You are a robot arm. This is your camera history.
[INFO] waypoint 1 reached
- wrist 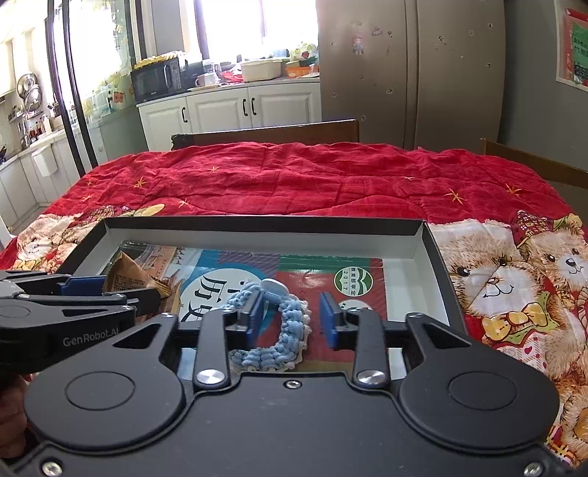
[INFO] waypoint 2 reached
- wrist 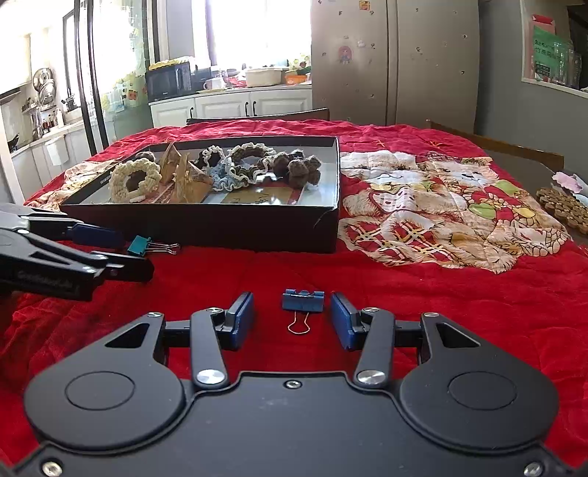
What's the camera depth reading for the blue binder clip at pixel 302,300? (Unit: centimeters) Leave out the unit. 16.7
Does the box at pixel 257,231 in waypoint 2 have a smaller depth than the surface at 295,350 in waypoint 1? No.
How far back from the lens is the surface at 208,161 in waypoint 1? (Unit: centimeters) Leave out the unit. 43.5
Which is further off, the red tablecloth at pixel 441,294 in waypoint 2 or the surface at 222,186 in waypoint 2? surface at 222,186 in waypoint 2
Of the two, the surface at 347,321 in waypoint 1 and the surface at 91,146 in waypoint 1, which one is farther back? surface at 91,146 in waypoint 1
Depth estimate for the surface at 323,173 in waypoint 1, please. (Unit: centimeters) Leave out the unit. 36.7
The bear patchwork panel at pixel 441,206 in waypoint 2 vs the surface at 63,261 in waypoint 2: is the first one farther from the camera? Yes.
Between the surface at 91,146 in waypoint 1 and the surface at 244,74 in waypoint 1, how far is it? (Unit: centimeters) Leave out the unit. 113.2
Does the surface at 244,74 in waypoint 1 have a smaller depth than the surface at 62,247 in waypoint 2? No.
